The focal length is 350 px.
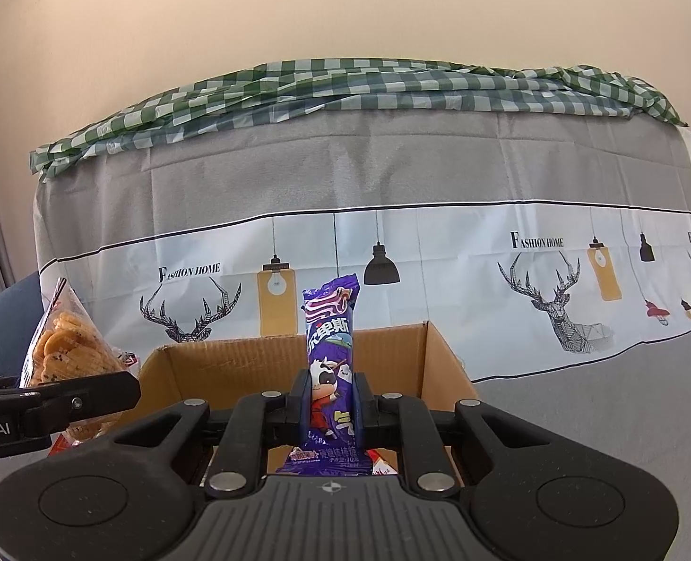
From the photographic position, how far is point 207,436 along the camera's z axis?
0.261 feet

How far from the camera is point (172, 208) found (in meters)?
0.55

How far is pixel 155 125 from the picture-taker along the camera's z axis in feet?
1.67

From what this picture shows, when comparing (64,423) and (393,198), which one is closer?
(64,423)

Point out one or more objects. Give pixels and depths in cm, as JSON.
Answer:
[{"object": "open cardboard box", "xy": [289, 358], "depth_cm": 33.3}, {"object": "thin purple candy bar", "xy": [331, 358], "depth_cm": 14.1}]

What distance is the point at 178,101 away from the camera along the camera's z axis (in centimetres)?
49.9

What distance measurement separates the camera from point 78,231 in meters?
0.53

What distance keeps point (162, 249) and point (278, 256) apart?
207mm

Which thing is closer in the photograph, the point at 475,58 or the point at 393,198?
the point at 393,198

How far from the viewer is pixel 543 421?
13.43 inches

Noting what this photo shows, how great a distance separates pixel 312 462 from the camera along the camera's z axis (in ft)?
0.36

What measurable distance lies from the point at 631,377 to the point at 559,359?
0.12 m

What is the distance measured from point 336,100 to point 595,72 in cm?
68.0

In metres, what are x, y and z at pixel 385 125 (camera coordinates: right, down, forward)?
(0.069, -0.260, 0.553)

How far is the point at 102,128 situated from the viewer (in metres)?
0.47

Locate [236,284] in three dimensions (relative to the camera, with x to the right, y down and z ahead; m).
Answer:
(-0.173, 0.005, 0.542)

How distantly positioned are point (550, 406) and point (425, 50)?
727 millimetres

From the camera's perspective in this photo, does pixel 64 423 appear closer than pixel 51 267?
Yes
